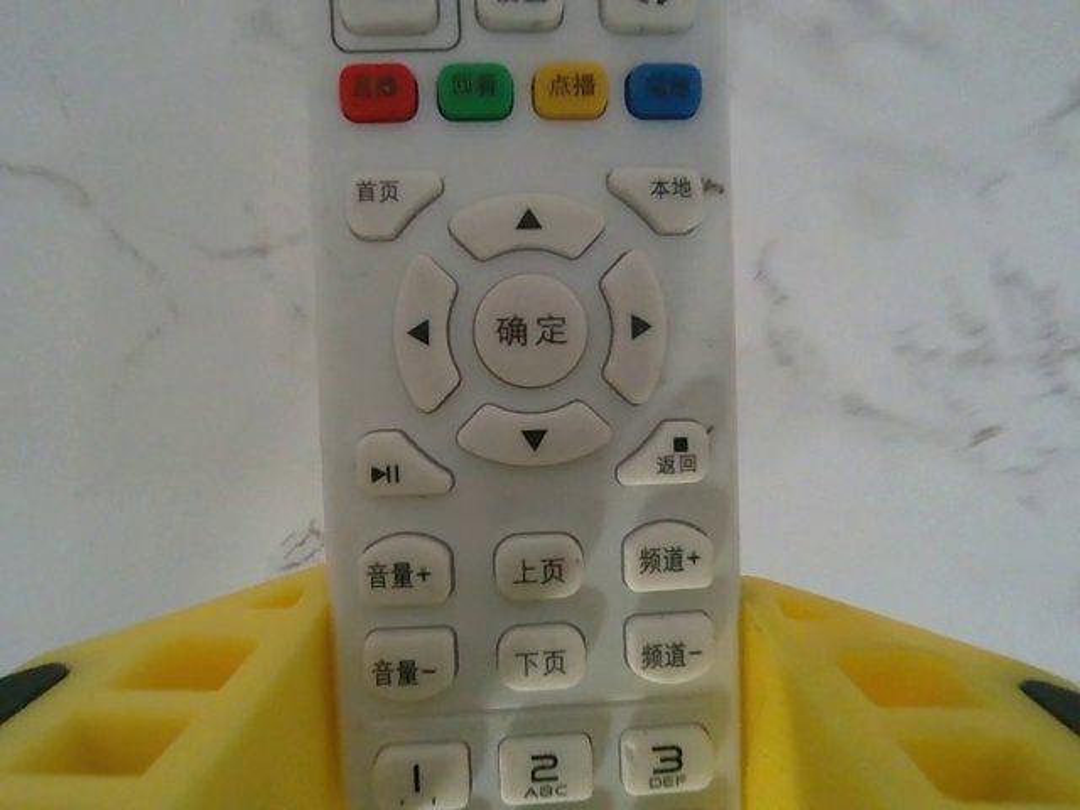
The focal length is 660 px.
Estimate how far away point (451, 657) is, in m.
0.07
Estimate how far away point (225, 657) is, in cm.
7.1
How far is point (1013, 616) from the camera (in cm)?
23.1
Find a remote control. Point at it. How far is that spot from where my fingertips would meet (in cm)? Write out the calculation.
Where the fingertips would meet: at (544, 608), depth: about 9.5 cm
Remote control: at (530, 424), depth: about 7.2 cm
Forward = object depth - fingertip depth = 7.2 - 9.5 = -2.3 cm
Right of the fingertips: about -0.2 cm
Down from the fingertips: about -2.7 cm
Straight-line distance = sqrt(forward^2 + right^2 + down^2) = sqrt((-2.3)^2 + (-0.2)^2 + (-2.7)^2) = 3.6 cm
